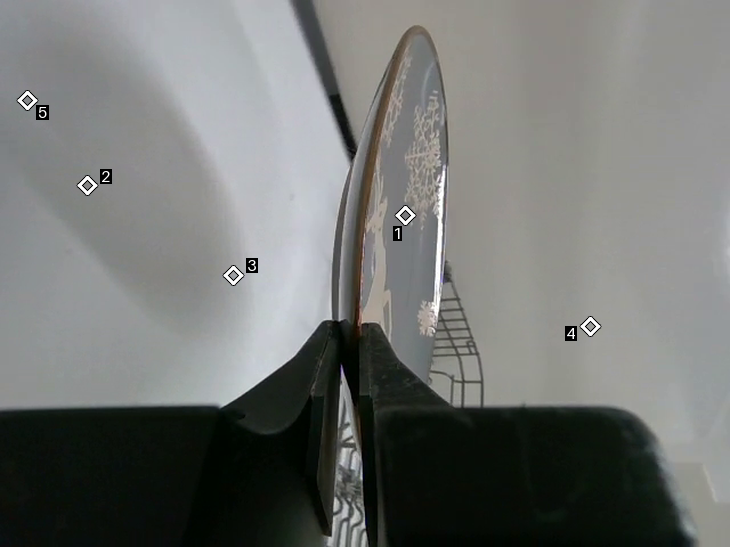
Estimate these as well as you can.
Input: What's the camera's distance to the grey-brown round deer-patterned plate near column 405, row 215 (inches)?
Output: The grey-brown round deer-patterned plate near column 405, row 215 sits about 6.7 inches away.
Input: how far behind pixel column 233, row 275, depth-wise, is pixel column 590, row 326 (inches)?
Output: Pixel column 590, row 326 is farther by 16.7 inches.
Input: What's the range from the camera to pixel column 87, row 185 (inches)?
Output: About 8.2 inches from the camera.
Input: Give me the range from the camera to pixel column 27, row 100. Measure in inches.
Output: Pixel column 27, row 100 sits about 7.4 inches away.
